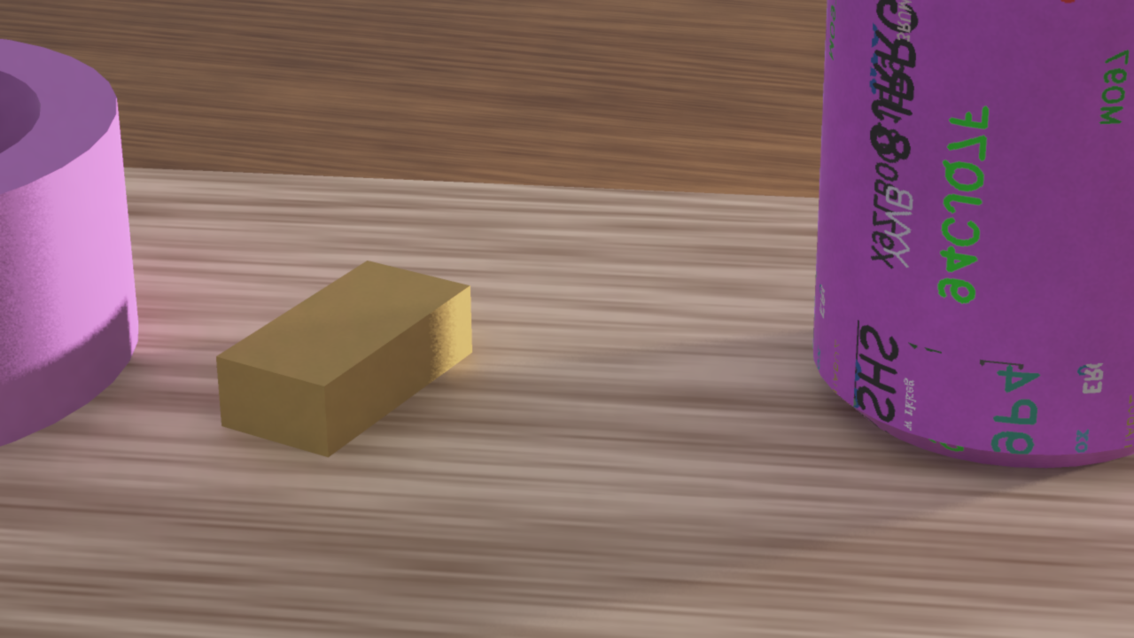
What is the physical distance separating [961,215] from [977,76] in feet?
0.082

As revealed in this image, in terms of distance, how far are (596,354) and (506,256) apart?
5.1cm

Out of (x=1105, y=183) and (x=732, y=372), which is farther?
(x=732, y=372)

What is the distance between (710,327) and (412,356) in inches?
2.55

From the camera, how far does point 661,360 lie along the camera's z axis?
46.5cm

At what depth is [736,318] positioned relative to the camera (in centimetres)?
48.2

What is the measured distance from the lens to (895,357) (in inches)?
16.60

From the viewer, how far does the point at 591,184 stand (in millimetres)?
1368

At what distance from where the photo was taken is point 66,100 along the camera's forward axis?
46.1 cm

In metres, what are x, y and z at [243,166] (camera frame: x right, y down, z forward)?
(-0.190, -0.090, 1.398)

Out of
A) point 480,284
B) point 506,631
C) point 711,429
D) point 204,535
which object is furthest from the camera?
point 480,284

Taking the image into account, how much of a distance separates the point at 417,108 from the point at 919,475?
108.0 centimetres

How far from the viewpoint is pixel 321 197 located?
54.0 cm

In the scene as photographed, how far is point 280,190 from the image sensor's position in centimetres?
54.4

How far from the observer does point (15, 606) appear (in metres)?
0.387

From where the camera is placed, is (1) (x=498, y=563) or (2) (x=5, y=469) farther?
(2) (x=5, y=469)

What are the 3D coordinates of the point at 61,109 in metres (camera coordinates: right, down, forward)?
(-0.097, -0.040, 0.456)

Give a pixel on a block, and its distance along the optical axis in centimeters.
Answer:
(344,357), 43.5 centimeters
